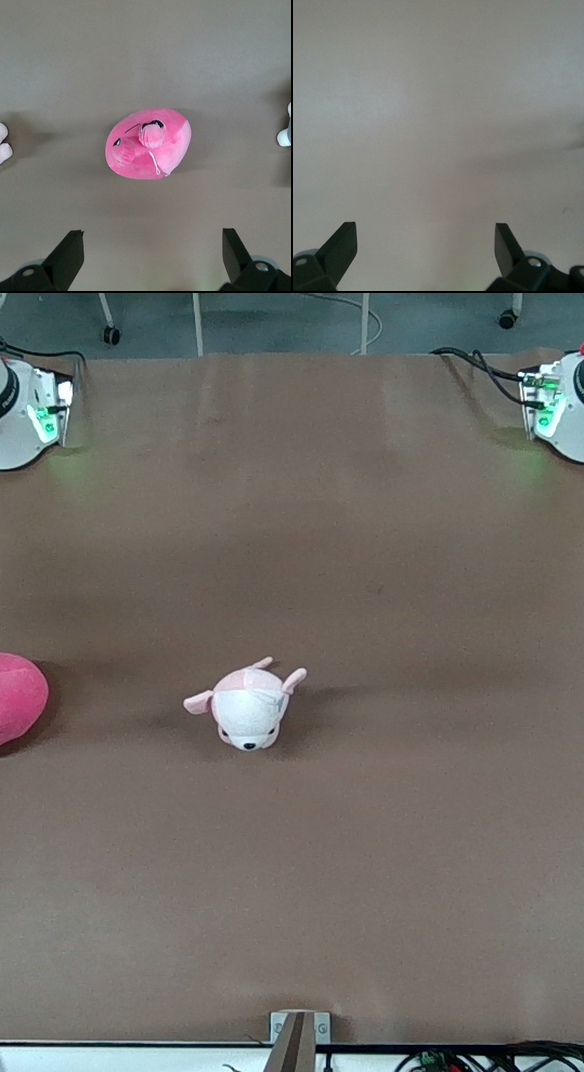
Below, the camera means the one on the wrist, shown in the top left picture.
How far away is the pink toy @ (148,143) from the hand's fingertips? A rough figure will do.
Something like 23 cm.
